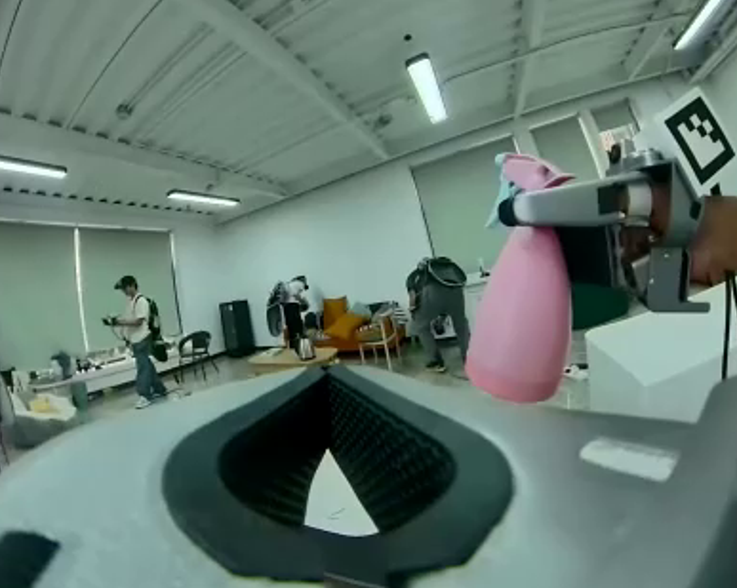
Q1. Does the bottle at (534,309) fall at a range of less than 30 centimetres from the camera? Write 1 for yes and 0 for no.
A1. 1

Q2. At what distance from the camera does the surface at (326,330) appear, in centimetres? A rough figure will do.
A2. About 425 centimetres

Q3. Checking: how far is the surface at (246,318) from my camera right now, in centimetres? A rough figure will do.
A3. About 531 centimetres

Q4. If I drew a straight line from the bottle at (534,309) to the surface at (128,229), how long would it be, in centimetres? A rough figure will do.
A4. About 563 centimetres

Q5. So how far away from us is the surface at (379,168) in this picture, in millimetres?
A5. About 4335 millimetres

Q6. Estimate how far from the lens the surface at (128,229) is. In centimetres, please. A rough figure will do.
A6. About 380 centimetres

